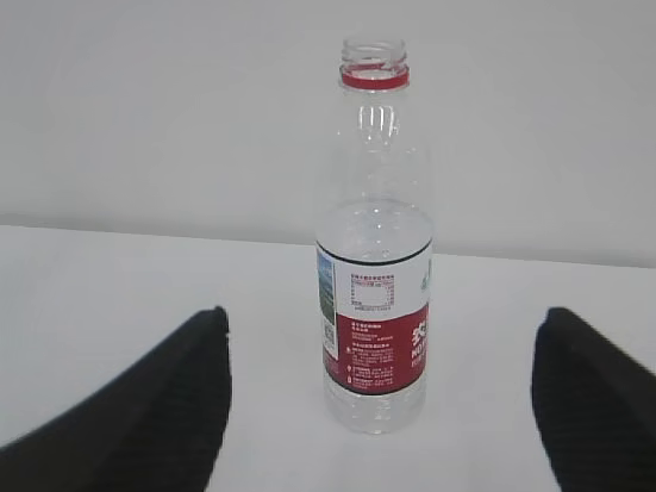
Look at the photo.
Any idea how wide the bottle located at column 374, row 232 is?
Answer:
5.8 cm
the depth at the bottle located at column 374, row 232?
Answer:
28.2 cm
